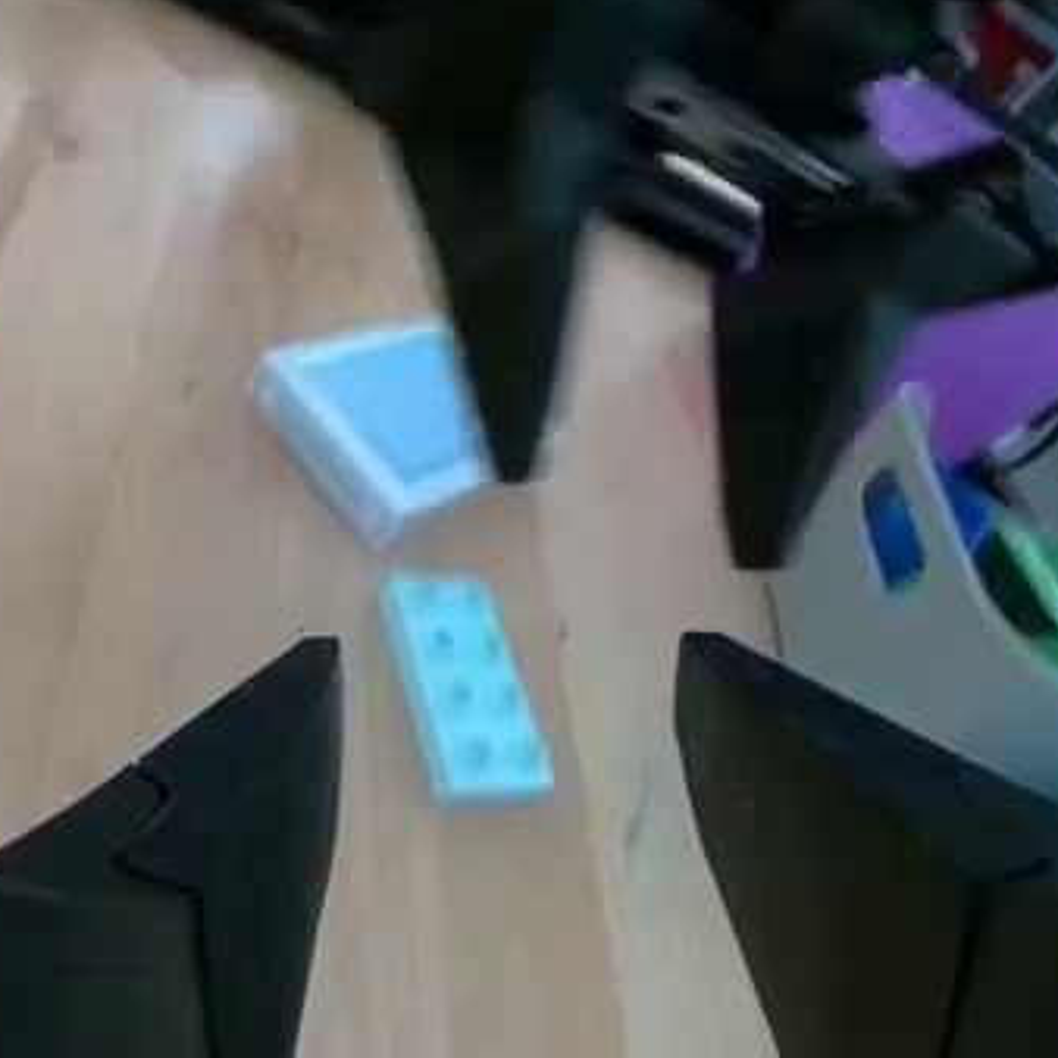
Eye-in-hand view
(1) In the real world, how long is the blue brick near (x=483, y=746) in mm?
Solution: Around 65 mm
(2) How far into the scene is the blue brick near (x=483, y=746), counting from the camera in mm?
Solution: Around 262 mm
